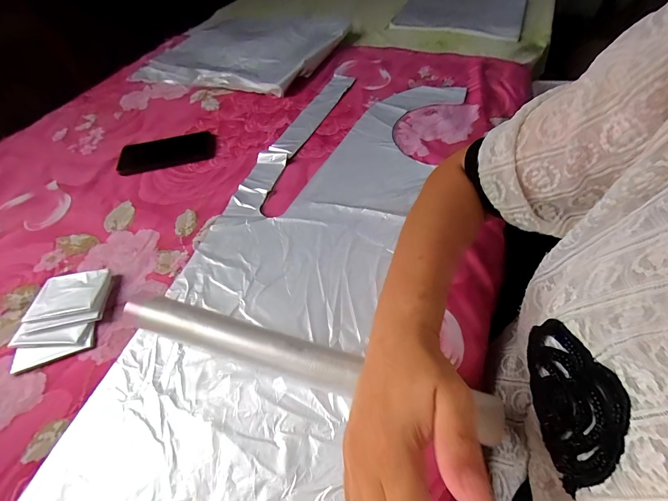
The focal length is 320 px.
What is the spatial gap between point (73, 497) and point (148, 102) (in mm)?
686

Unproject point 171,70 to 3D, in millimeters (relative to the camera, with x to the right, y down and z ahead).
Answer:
(-379, -421, 738)

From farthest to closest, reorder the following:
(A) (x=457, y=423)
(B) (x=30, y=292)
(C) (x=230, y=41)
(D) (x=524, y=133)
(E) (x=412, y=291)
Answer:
(C) (x=230, y=41)
(B) (x=30, y=292)
(D) (x=524, y=133)
(E) (x=412, y=291)
(A) (x=457, y=423)

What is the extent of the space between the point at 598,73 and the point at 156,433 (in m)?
0.459

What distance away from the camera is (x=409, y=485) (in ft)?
0.485

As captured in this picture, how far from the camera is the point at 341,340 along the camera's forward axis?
1.113 feet

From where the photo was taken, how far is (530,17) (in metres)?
0.752

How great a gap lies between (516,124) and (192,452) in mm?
401

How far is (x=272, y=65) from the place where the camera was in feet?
2.355

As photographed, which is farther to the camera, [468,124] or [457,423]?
[468,124]

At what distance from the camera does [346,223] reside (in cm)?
43.4

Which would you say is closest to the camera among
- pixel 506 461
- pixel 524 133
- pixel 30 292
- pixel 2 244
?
pixel 524 133

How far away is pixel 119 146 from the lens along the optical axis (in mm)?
579

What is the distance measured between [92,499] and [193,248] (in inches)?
10.71

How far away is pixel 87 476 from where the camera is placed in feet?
0.923

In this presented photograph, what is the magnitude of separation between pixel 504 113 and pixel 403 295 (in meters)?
0.498

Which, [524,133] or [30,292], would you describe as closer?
[524,133]

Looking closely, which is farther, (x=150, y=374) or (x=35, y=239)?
(x=35, y=239)

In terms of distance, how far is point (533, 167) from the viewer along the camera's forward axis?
25.0 centimetres

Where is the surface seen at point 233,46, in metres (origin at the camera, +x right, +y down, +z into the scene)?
(-0.245, -0.498, 0.773)

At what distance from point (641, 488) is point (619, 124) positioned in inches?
8.02

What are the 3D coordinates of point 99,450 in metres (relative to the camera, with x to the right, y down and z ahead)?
(-0.217, 0.186, 0.293)

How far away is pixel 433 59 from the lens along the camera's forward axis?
669 mm
